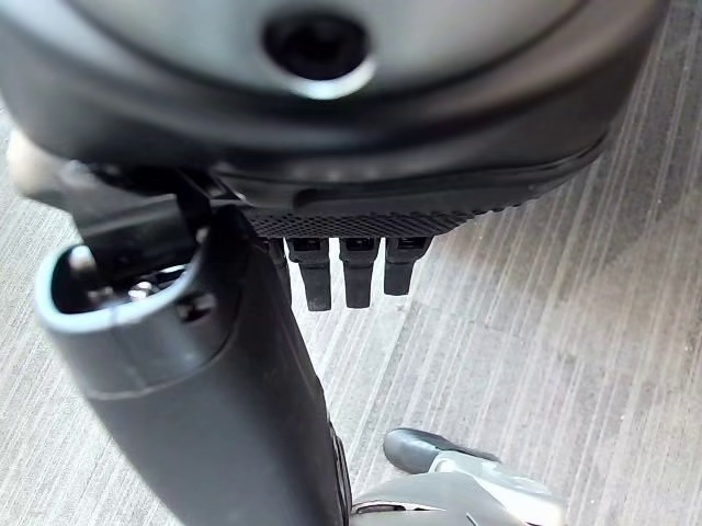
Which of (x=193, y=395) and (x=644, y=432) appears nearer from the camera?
(x=193, y=395)

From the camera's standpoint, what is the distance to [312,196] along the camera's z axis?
6.4 centimetres

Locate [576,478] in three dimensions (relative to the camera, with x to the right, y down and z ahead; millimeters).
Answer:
(357, 322, 521)

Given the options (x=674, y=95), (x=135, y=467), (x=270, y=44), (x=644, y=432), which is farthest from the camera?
(x=674, y=95)

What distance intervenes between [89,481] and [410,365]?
0.636m

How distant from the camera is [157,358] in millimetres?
47

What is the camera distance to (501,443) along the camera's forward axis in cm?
55.6

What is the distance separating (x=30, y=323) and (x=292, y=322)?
36.08 inches

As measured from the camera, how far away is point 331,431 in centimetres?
10.8

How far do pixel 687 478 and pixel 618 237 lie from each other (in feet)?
1.259

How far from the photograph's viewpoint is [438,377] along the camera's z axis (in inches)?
23.73

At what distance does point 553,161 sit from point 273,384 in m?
0.069

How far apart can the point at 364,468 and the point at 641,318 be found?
53.6 centimetres

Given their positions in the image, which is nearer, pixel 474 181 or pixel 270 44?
pixel 270 44

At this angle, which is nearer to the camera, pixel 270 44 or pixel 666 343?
pixel 270 44

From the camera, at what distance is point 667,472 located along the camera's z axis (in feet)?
1.611

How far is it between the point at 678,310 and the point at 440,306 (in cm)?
37.0

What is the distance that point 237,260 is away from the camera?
0.060m

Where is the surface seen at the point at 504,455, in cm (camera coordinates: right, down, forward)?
(25.6, 30.2, 55.3)

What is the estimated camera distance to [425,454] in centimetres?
53.1

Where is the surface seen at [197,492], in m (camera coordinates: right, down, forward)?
(-0.030, 0.043, 0.065)

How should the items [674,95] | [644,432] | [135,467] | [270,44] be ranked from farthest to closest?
[674,95] → [644,432] → [135,467] → [270,44]

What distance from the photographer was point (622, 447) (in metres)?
0.513
